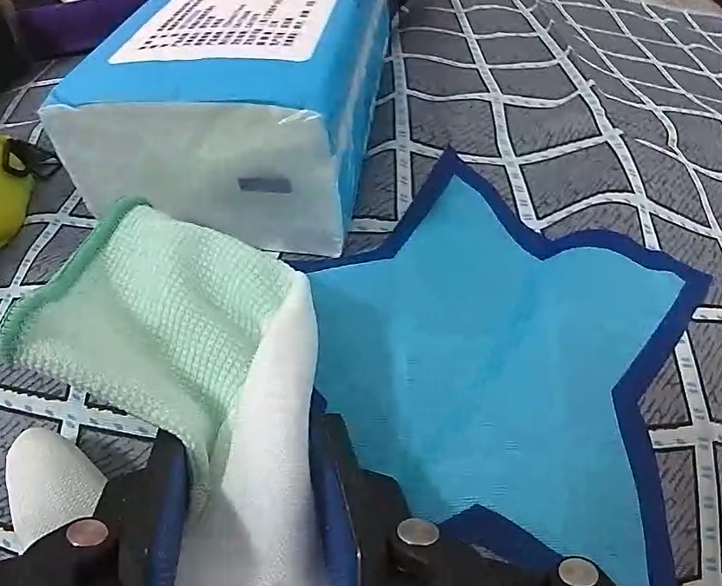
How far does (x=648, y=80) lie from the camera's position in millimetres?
248

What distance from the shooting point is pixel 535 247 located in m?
0.160

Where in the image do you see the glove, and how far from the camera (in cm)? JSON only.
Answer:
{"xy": [215, 365], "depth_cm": 11.6}

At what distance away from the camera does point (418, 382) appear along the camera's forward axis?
0.430 ft

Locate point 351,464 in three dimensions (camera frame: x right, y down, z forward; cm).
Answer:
(-0.1, 3.2, 9.8)

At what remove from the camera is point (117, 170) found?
145 mm

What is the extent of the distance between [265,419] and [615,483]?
84 millimetres

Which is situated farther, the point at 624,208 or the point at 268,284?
the point at 624,208

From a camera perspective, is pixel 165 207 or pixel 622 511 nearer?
pixel 622 511

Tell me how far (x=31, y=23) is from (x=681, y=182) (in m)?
0.355

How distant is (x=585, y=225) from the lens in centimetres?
16.2

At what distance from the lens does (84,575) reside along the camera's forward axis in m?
0.063

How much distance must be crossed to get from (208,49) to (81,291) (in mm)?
79

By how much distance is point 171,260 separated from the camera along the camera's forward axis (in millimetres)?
125

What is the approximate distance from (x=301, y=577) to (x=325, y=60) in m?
0.125

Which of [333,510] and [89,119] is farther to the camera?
[89,119]

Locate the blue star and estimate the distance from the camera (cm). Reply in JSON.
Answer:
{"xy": [493, 365], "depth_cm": 13.3}

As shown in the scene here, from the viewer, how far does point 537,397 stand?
0.417 ft

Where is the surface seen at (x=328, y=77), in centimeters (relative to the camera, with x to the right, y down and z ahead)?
(-0.7, -5.7, 13.3)
